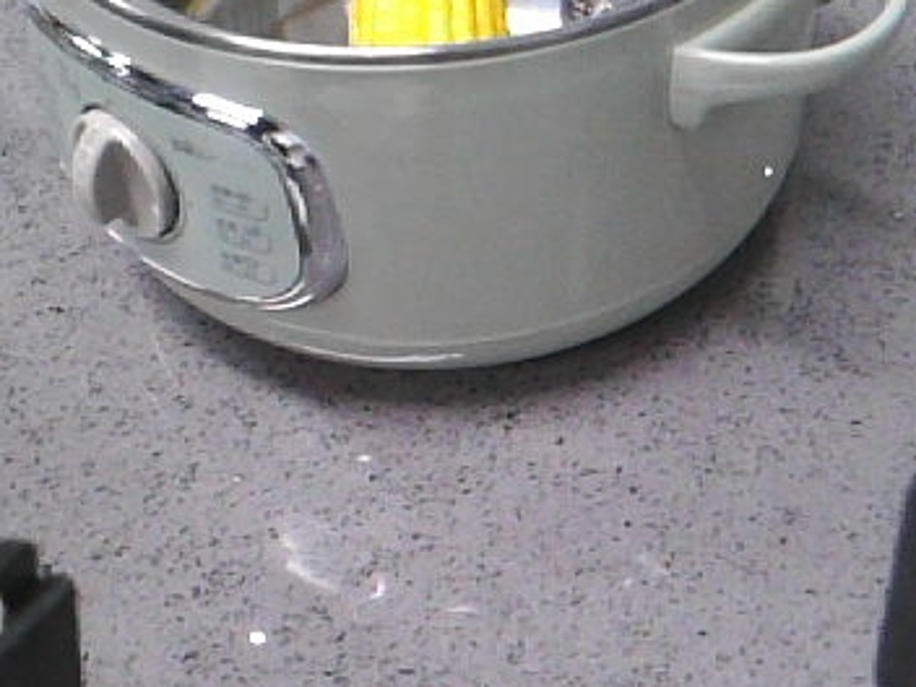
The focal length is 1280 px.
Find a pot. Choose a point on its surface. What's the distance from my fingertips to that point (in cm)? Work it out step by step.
Where the fingertips would meet: pixel (480, 623), depth ~ 11.7 cm
Pot: pixel (464, 204), depth ~ 33.4 cm
Ahead = object depth - fingertip depth = 33.4 - 11.7 = 21.7 cm
Right of the fingertips ~ 0.2 cm
Down from the fingertips ~ -5.0 cm
Straight-line distance = sqrt(ahead**2 + right**2 + down**2) = sqrt(21.7**2 + 0.2**2 + (-5.0)**2) = 22.3 cm
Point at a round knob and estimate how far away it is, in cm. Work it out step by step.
Pixel: (123, 186)
Edges: (73, 135), (168, 231)
Apparent size = sqrt((168 - 73)**2 + (231 - 135)**2) = 135 px
True size ~ 3.8 cm
Distance = focal length * true size / apparent size = 1280 * 3.8 / 135 = 36.0 cm
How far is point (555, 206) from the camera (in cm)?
34.1
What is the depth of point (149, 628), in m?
0.354
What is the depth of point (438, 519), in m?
0.373
